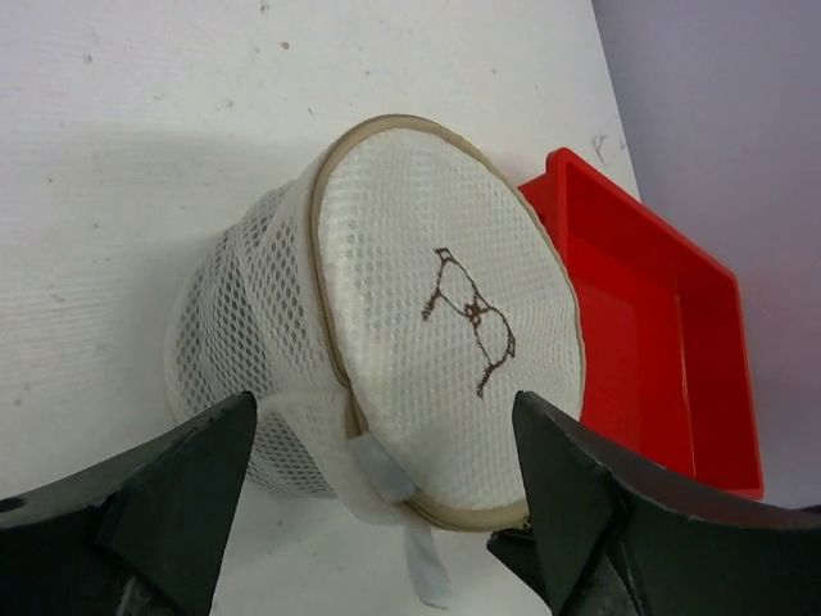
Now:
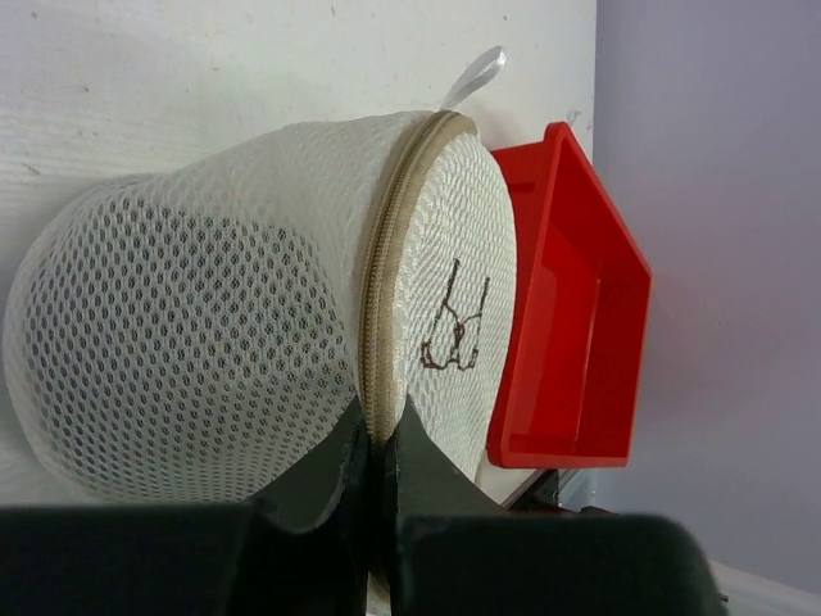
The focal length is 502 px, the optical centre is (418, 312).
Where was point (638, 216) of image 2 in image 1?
[702, 220]
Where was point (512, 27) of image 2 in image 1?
[504, 77]
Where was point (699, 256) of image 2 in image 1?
[785, 244]
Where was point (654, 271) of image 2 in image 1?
[737, 274]
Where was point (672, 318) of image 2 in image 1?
[775, 319]
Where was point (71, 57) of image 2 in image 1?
[82, 204]
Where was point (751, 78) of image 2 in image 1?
[784, 49]
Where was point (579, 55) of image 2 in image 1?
[590, 83]
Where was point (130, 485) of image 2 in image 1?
hidden
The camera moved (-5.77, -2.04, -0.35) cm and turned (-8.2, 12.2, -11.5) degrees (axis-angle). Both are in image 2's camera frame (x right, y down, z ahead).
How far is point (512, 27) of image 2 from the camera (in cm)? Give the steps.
In image 1: (504, 77)
Lens distortion: small
Without the rotation = (504, 77) rotated by (8.2, -12.2, 11.5) degrees = (454, 3)
Disparity in x = 454 - 512 = -58 px
Pixels from centre = 454 - 418 = 36 px
Depth = (focal length * move right - pixels from centre * move ahead) / disparity = (502 * (-5.77) - 36 * (-0.35)) / (-58) = (-2896.54 - (-12.6)) / (-58) = -2883.94 / (-58) = 49.7 cm
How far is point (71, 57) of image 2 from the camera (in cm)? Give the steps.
In image 1: (82, 204)
Lens distortion: small
Without the rotation = (82, 204) rotated by (8.2, -12.2, 11.5) degrees = (-83, 0)
Disparity in x = -83 - 71 = -154 px
Pixels from centre = -83 - 418 = -501 px
Depth = (focal length * move right - pixels from centre * move ahead) / disparity = (502 * (-5.77) - (-501) * (-0.35)) / (-154) = (-2896.54 - 175.35) / (-154) = -3071.89 / (-154) = 19.9 cm
